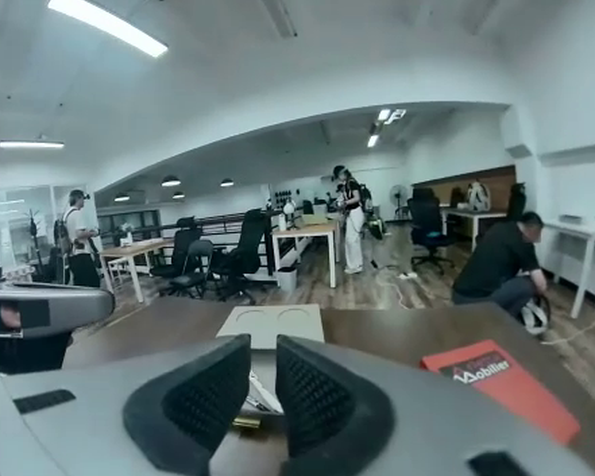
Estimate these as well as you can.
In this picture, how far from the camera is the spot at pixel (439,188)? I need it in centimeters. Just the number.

425.4

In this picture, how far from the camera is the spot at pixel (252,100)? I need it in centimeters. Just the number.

220.0

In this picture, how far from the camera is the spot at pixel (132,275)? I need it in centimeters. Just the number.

207.8

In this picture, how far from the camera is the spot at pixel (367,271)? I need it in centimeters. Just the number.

275.1

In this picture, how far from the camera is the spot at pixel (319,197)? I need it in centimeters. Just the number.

533.7

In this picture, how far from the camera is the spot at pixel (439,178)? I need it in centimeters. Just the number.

414.7

